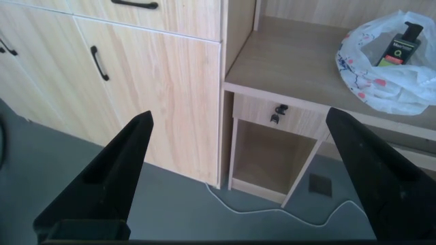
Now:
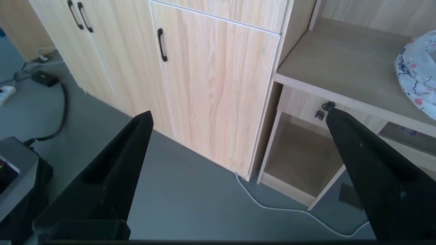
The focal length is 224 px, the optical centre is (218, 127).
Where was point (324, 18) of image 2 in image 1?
[268, 17]
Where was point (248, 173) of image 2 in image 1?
[217, 182]
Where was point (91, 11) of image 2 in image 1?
[10, 33]
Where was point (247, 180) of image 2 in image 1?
[218, 188]
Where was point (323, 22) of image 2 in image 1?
[267, 21]
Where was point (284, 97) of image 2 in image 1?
[237, 105]
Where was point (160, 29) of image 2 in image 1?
[93, 47]
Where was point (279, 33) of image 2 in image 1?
[219, 41]
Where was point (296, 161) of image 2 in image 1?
[263, 161]
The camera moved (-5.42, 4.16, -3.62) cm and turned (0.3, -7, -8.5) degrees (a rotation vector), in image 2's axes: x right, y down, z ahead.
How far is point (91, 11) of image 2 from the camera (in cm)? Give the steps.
In image 1: (10, 33)
Lens distortion: small
Corrected for the turn = (10, 33) rotated by (-0.3, 7, 8.5) degrees = (70, 18)
Disparity in x = 70 - 91 = -21 px
Pixels from centre = 70 - 218 = -148 px
Depth = (focal length × move right - pixels from centre × move ahead) / disparity = (224 × (-5.42) - (-148) × (-3.62)) / (-21) = (-1214.08 - 535.76) / (-21) = -1749.84 / (-21) = 83.3 cm
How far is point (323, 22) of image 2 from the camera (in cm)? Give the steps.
In image 1: (267, 21)
Lens distortion: small
Corrected for the turn = (267, 21) rotated by (-0.3, 7, 8.5) degrees = (312, 29)
Disparity in x = 312 - 323 = -11 px
Pixels from centre = 312 - 218 = 94 px
Depth = (focal length × move right - pixels from centre × move ahead) / disparity = (224 × (-5.42) - 94 × (-3.62)) / (-11) = (-1214.08 - (-340.28)) / (-11) = -873.8 / (-11) = 79.4 cm
